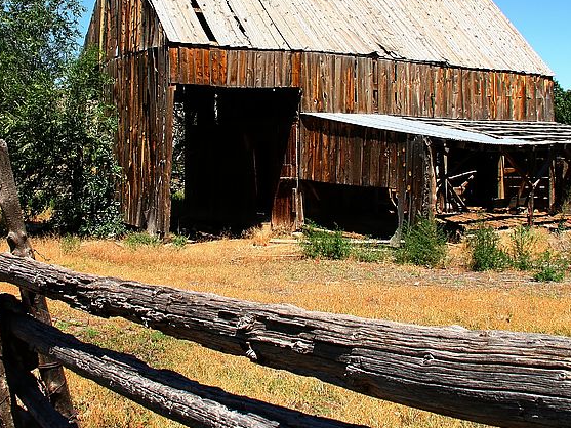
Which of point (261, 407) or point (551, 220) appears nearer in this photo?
point (261, 407)

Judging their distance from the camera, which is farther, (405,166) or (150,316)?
(405,166)

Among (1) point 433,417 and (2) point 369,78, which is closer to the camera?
(1) point 433,417

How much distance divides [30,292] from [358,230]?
16.3 m

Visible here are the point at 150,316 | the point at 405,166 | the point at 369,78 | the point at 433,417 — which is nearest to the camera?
the point at 150,316

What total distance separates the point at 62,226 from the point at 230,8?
25.7ft

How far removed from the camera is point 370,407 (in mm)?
6558

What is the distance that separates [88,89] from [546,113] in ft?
57.0

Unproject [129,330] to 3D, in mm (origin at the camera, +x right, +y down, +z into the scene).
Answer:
(-2011, 1497, 9239)

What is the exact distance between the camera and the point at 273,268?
1507 cm

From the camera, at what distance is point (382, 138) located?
18.6 metres

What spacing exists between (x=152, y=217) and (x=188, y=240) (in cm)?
122

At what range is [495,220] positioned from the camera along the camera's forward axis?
62.5ft

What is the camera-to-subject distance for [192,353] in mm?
8117

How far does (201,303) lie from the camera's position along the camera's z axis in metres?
3.90

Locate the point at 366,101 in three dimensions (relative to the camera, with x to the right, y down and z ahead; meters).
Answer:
(2.46, -3.43, 21.77)

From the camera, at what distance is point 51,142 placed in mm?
18892

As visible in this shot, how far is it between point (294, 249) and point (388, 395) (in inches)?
579

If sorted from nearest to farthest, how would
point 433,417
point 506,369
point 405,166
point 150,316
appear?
point 506,369 → point 150,316 → point 433,417 → point 405,166

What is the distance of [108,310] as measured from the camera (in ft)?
14.8

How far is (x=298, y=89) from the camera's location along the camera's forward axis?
20.4m

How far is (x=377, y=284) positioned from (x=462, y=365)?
10.4 m

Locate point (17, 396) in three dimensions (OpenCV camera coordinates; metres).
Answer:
(-2.14, 1.46, 5.73)
